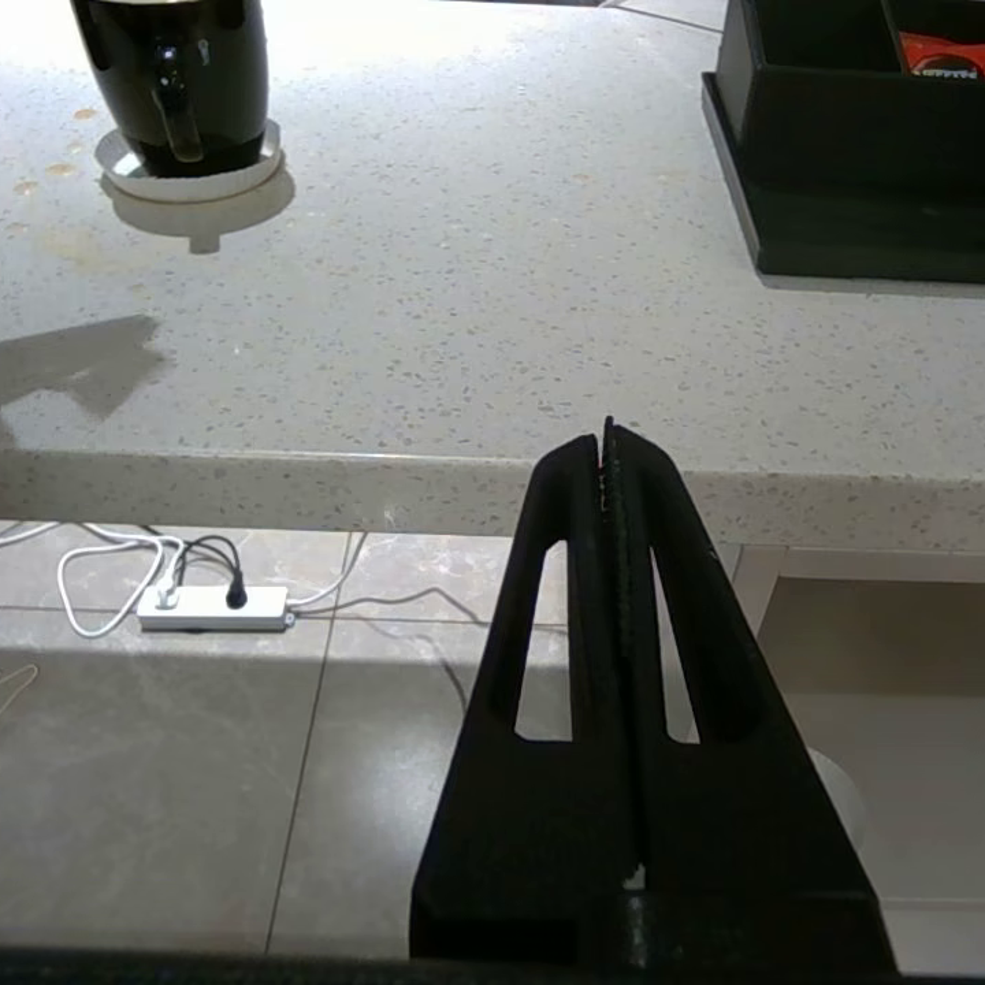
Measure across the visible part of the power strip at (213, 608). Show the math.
Physical size ≈ 22.1 cm
Edge pixels: (137, 608), (286, 608)
Size in the image = 286 - 137 = 149 px
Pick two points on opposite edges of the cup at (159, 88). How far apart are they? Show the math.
Physical size ≈ 8.1 cm
Edge pixels: (100, 88), (267, 88)
Size in the image = 267 - 100 = 167 px
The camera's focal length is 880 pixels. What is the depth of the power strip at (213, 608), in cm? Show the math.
Depth = focal length × physical size / size in the image = 880 × 22.1 / 149 = 130.5 cm
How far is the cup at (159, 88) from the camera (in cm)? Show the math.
Depth = focal length × physical size / size in the image = 880 × 8.1 / 167 = 42.7 cm
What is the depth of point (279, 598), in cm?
131.9
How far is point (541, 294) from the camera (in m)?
0.396
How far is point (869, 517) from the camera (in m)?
0.320
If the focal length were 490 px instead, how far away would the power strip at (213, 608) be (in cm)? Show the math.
Depth = focal length × physical size / size in the image = 490 × 22.1 / 149 = 72.7 cm
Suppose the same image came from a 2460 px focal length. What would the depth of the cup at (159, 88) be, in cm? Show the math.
Depth = focal length × physical size / size in the image = 2460 × 8.1 / 167 = 119.3 cm
